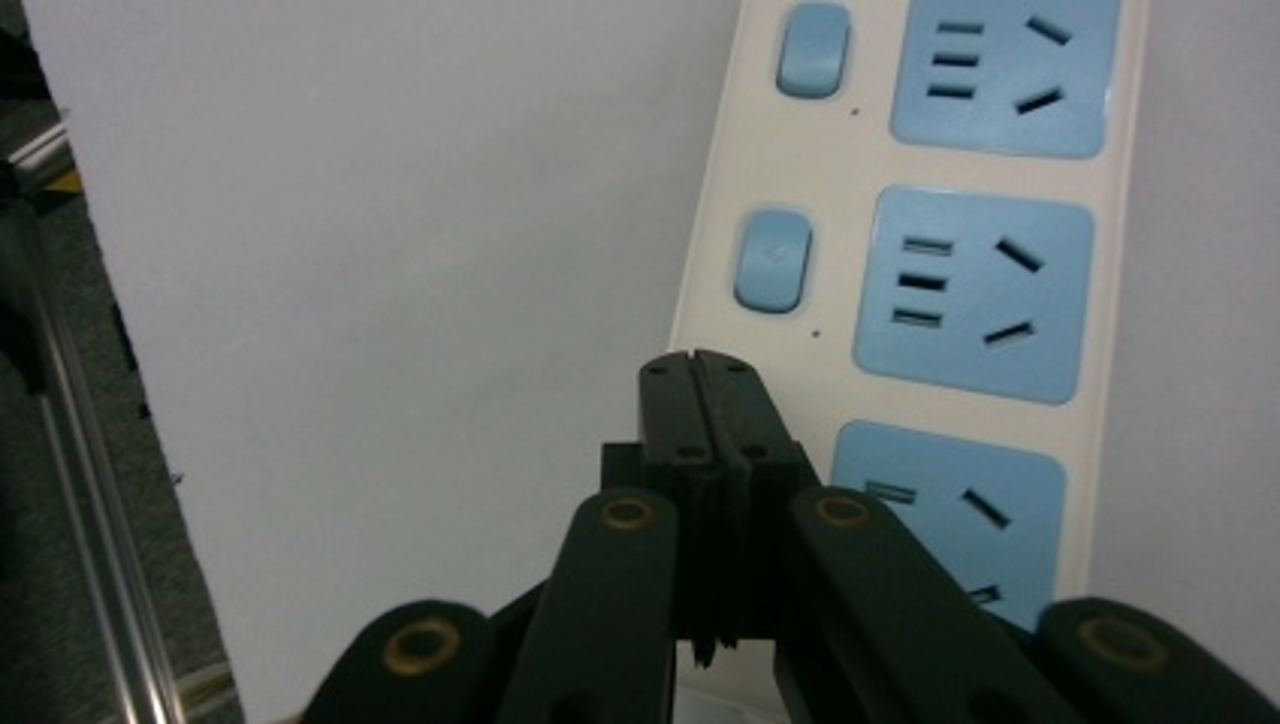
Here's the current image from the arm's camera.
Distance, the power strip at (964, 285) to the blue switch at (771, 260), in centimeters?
Just about 3.2 centimeters.

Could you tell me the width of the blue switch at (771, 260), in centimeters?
I'd say 1.2 centimeters.

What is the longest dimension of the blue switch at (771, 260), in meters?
It's 0.018 meters long.

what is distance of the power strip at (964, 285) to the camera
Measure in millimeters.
The power strip at (964, 285) sits about 108 millimeters away.

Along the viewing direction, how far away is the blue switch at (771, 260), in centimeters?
The blue switch at (771, 260) sits about 11.4 centimeters away.

